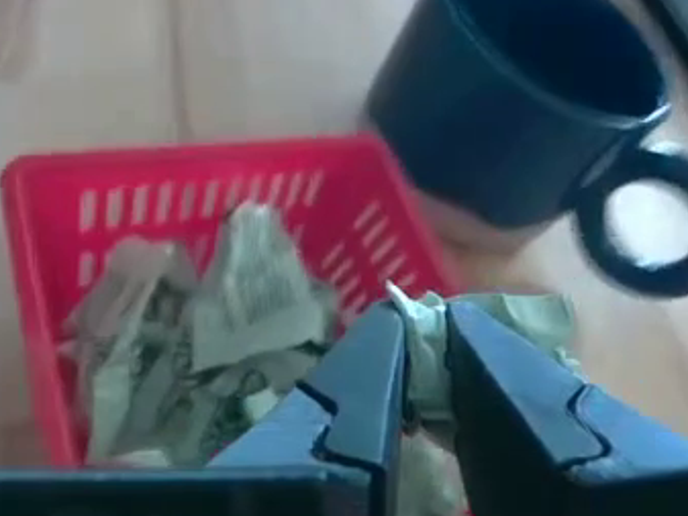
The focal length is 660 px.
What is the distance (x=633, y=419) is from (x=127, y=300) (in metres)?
0.148

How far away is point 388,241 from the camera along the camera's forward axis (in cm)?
20.6

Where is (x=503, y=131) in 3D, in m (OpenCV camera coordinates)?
(0.056, -0.045, 0.231)

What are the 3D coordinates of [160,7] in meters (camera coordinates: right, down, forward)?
(-0.083, -0.113, 0.299)

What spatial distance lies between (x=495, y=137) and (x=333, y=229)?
0.223 ft

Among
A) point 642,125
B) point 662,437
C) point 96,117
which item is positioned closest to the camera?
point 662,437

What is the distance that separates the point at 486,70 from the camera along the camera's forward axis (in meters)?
0.220

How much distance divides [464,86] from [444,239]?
0.242 ft

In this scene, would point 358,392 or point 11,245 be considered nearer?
point 358,392

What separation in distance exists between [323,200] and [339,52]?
0.133 m

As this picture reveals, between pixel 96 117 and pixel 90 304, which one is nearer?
pixel 90 304

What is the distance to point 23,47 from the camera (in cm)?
25.9

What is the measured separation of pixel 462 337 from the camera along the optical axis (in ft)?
0.306

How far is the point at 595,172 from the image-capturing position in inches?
9.74

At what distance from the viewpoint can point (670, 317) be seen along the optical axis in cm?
30.6

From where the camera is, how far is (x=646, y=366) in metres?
0.285

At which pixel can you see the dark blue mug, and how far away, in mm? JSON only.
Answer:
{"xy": [531, 88], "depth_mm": 217}

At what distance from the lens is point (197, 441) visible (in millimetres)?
178
